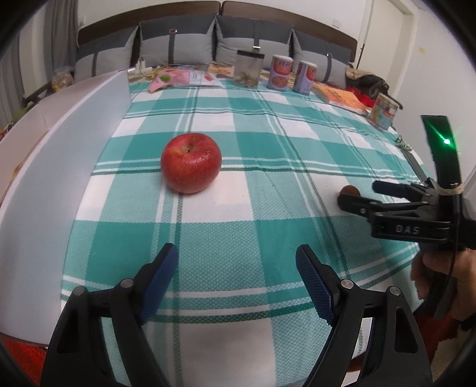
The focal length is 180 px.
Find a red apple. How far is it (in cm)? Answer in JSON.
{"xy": [190, 159], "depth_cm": 17.2}
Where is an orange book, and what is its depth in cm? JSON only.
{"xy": [336, 97], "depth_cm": 52.3}
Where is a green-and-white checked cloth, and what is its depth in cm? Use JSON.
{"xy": [237, 320], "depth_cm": 12.7}
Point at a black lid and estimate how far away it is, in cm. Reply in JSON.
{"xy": [243, 53], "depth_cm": 41.0}
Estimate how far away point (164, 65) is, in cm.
96.3
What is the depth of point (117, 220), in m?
0.172
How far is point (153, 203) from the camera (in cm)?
19.3
